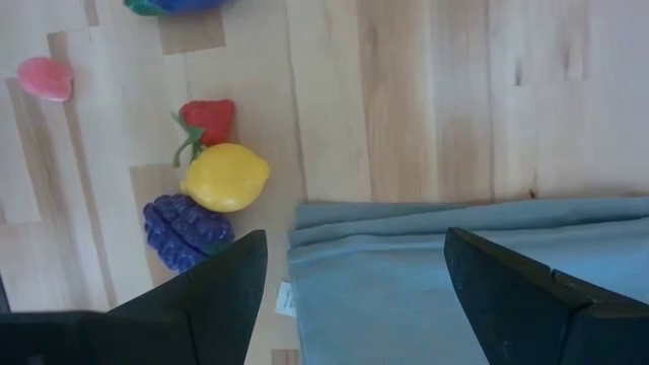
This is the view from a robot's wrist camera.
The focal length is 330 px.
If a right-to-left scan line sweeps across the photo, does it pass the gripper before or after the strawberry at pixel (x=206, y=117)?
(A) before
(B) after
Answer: (A)
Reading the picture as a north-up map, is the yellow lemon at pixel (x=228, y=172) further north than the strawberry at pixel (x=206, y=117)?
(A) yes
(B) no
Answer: (B)
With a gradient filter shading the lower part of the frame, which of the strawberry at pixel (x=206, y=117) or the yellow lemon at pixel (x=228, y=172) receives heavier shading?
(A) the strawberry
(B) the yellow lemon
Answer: (B)
